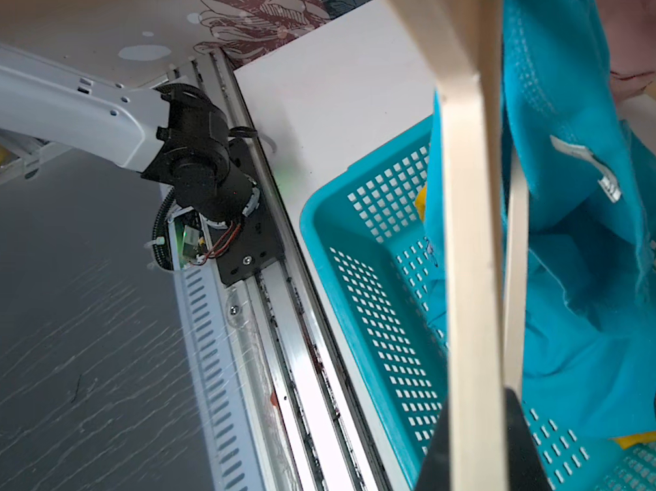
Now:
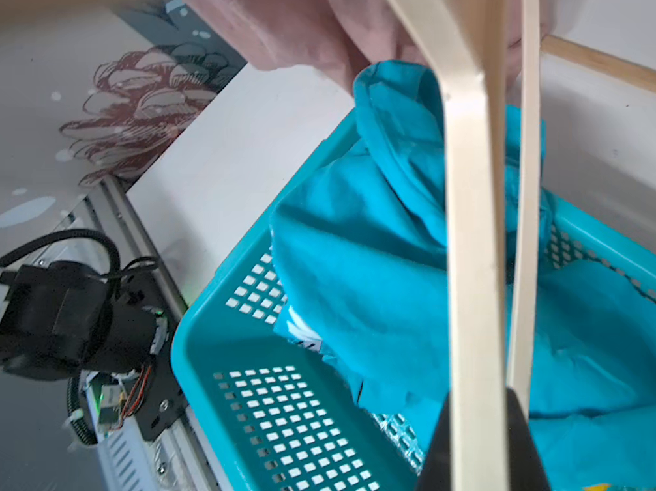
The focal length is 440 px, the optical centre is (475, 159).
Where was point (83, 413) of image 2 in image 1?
[165, 241]
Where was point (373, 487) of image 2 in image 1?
[428, 383]
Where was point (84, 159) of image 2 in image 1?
[206, 28]
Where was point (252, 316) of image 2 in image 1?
[359, 214]
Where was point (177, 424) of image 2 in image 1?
[251, 280]
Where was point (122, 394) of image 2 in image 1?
[202, 238]
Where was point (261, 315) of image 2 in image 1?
[364, 217]
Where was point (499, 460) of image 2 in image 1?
moved
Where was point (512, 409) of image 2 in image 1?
on the gripper
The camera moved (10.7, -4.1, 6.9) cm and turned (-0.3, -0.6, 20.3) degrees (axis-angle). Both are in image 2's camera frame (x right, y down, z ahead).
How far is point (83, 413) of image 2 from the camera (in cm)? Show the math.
Match in image 1: (165, 241)
Lens distortion: small, but non-square pixels can throw off triangulation
Estimated depth ≈ 47.9 cm
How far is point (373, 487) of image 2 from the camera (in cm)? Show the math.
Match in image 1: (428, 383)
Lens distortion: small, but non-square pixels can throw off triangulation
Estimated depth ≈ 33.3 cm
